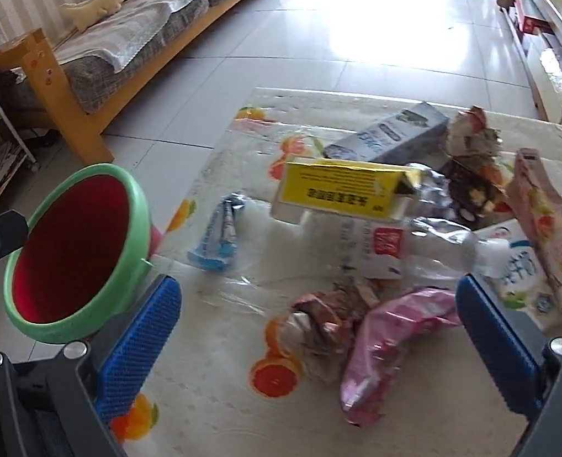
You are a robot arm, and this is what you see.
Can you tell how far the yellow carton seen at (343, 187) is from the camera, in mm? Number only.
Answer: 275
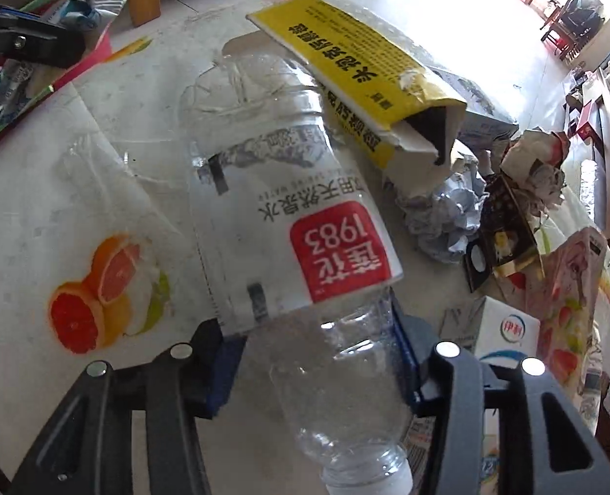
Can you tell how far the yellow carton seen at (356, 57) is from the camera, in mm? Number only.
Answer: 96
